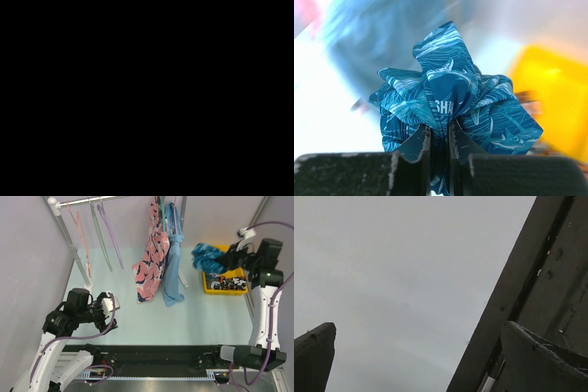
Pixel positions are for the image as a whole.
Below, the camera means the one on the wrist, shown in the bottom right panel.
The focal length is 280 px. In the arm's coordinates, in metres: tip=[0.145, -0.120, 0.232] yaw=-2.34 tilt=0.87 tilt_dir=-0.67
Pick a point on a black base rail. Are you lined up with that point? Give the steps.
Black base rail: at (564, 265)
Spot straight below the gripper: (441, 307)
Gap right in the picture ≈ 0.154 m
Gap up in the picture ≈ 0.052 m
Picture right, in the arm's axes = (cos(yaw), sin(yaw)) = (cos(-2.34), sin(-2.34)) = (-0.696, -0.718)
Picture up, in the arm's axes = (-sin(yaw), cos(yaw)) = (0.718, -0.696)
Move = gap right · picture right + gap up · picture up = 0.154 · (-0.696, -0.718) + 0.052 · (0.718, -0.696) = (-0.070, -0.147) m
Target = tip + move = (0.145, -0.120) + (-0.070, -0.147) = (0.075, -0.267) m
Distance to move = √((-0.070)² + (-0.147)²) = 0.163 m
Lined up (within 0.02 m)? 0.163 ≥ 0.02, so no
